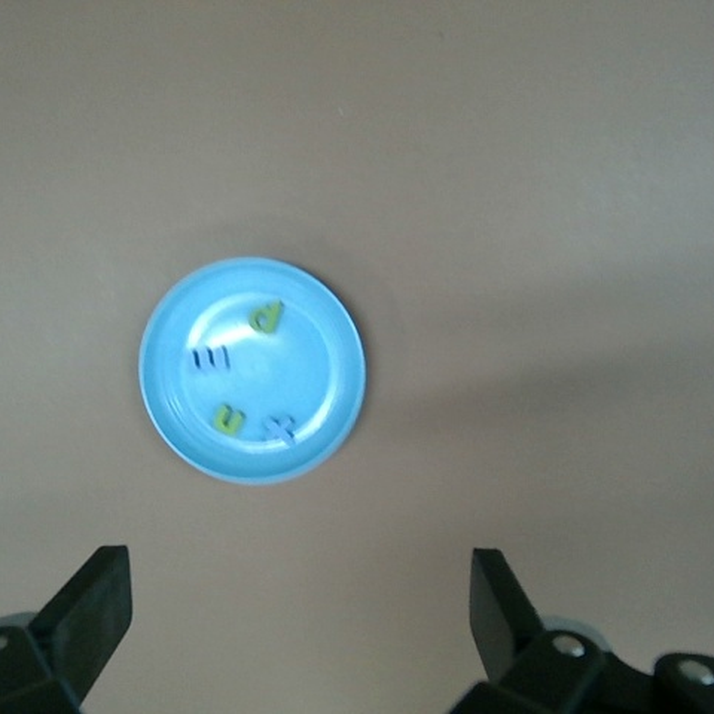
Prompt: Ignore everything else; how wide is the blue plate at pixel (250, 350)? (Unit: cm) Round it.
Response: 20 centimeters.

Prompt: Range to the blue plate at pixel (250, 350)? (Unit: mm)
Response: 531 millimeters.

